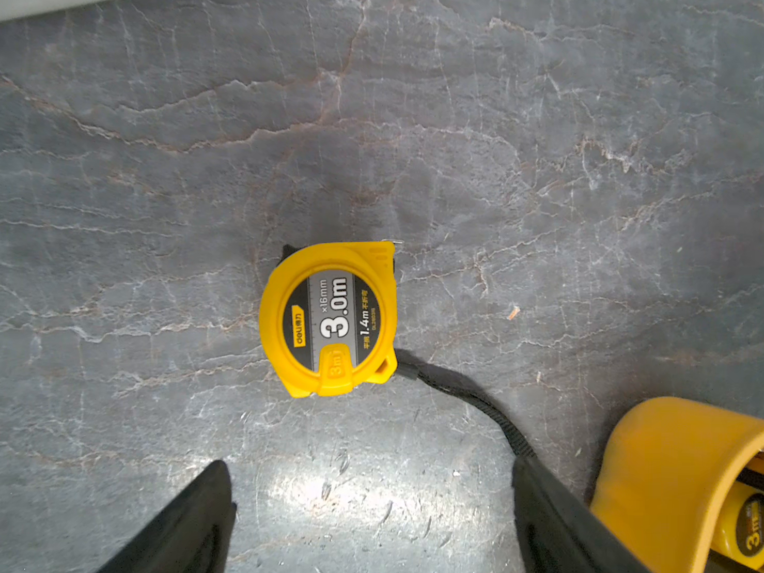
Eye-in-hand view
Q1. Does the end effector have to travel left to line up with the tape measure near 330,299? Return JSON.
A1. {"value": true}

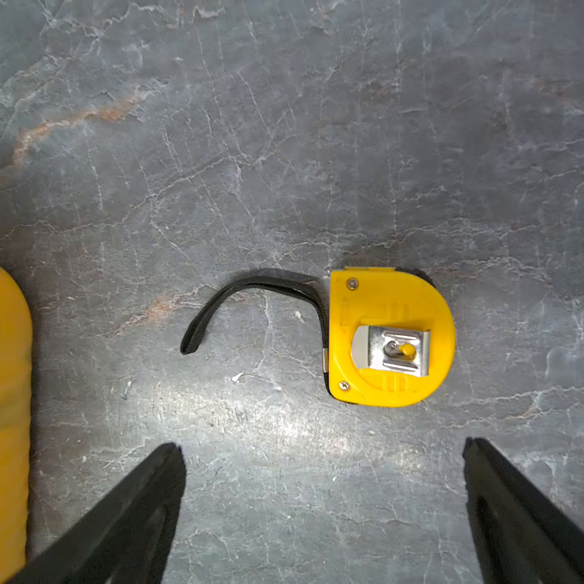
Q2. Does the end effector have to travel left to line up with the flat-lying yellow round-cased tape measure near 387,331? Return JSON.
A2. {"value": false}

